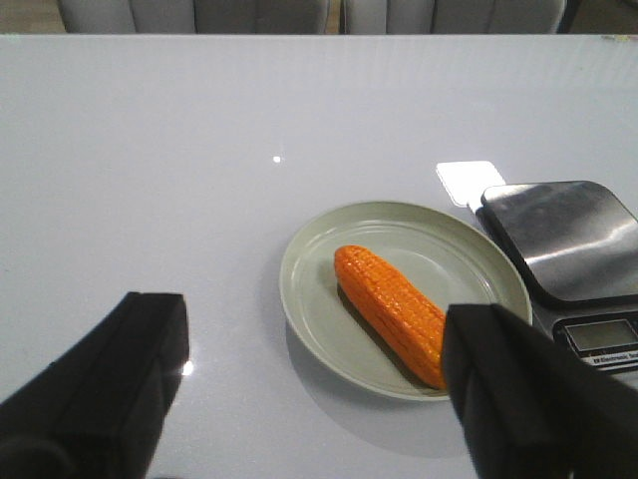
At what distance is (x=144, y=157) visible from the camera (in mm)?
527

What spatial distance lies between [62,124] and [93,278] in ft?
0.809

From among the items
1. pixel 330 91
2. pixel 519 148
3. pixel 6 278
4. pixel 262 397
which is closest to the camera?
pixel 262 397

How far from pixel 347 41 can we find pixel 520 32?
487 mm

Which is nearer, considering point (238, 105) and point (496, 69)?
point (238, 105)

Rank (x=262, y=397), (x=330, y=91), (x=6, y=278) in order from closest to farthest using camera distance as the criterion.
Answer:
(x=262, y=397) < (x=6, y=278) < (x=330, y=91)

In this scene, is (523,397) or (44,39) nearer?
(523,397)

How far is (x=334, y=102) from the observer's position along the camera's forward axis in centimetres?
64.7

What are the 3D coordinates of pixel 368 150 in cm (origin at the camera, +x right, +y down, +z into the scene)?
(5.7, -7.8, 57.1)

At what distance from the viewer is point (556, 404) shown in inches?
3.04

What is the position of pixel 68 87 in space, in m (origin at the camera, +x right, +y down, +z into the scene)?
(-0.316, -0.163, 0.620)

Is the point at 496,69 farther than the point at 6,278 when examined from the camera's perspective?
Yes

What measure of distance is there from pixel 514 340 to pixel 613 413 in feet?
0.077

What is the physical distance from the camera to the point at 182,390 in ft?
1.112

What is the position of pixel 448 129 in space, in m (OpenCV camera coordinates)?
(0.162, -0.111, 0.619)

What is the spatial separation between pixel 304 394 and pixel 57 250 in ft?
0.812

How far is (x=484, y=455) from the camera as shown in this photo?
0.083 metres

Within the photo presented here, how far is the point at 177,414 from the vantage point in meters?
0.326

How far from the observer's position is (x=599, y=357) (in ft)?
1.172

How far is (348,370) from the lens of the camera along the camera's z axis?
34.7cm

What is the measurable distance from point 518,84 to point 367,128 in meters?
0.278

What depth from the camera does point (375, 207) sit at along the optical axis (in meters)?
0.458
